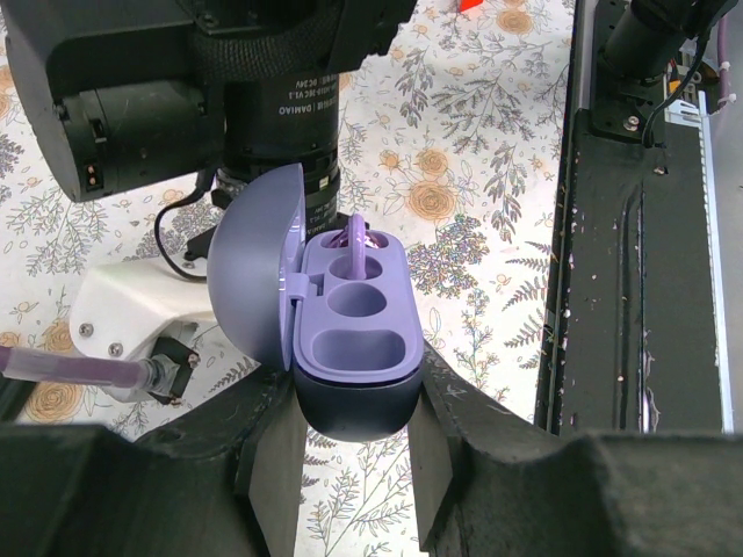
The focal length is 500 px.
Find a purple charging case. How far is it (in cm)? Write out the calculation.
Position in the image: (319, 322)
Endpoints: (231, 203), (417, 398)
Size in pixels = √((417 − 231)² + (398 − 203)²) = 269 px
Actual size ≈ 5.9 cm
Distance = focal length × actual size ÷ size in pixels = 500 × 5.9 ÷ 269 = 11.0 cm
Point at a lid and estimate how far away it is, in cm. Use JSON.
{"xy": [258, 240], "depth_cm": 10.4}
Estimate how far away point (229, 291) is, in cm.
10.0
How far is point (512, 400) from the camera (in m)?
0.365
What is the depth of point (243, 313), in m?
0.100
